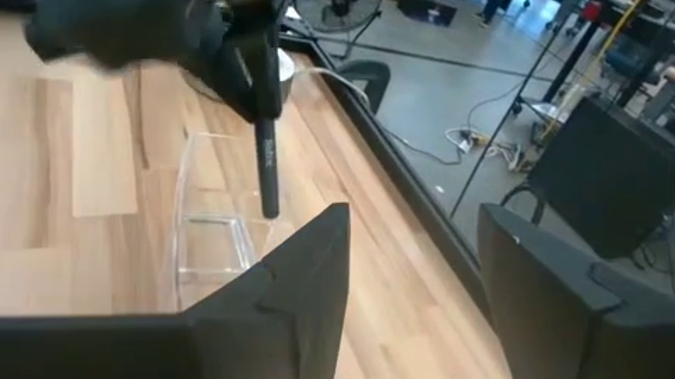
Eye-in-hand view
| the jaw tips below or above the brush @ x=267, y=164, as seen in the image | Below |
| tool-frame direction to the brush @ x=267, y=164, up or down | Down |
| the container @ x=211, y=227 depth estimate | 0.350 m |
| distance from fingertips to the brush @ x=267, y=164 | 0.185 m |
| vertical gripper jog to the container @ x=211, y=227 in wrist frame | Down 0.126 m |
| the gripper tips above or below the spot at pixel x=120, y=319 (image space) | Above |
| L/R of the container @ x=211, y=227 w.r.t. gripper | Left |
